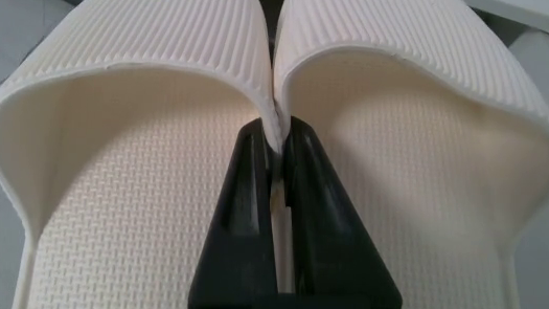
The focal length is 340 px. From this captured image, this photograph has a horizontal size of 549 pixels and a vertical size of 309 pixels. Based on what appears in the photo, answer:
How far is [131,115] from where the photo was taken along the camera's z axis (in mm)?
212

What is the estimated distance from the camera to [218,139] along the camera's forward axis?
0.21m

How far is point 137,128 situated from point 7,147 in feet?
0.23

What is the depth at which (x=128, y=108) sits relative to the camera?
21.0 cm

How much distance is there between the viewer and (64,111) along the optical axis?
0.20 meters

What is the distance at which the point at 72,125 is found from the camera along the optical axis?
0.663ft

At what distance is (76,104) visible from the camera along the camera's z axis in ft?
0.65

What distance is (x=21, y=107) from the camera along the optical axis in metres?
0.16

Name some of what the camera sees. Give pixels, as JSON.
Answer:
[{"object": "white slippers", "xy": [128, 170]}]

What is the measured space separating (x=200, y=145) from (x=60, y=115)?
0.281 feet

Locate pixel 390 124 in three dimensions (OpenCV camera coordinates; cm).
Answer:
(6.9, -1.8, 21.0)

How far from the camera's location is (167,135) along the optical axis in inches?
8.45

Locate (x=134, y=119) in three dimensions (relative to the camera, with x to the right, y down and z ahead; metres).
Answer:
(-0.090, -0.022, 0.213)
